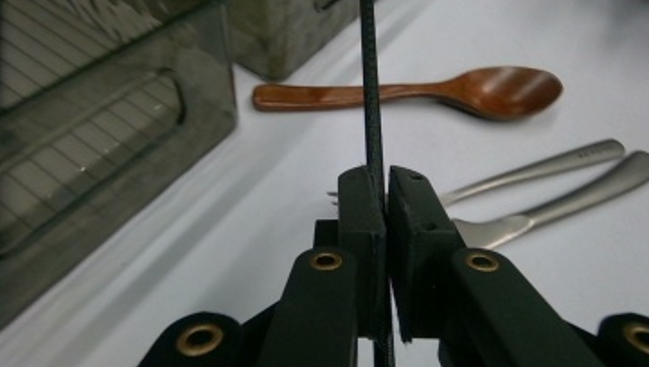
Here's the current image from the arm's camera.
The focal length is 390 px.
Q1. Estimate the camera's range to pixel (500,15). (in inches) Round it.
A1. About 12 in.

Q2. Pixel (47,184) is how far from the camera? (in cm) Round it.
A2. It's about 19 cm away.

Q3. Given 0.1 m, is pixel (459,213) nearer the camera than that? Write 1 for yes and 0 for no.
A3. 0

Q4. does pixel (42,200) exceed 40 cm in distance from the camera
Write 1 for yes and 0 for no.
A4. 0

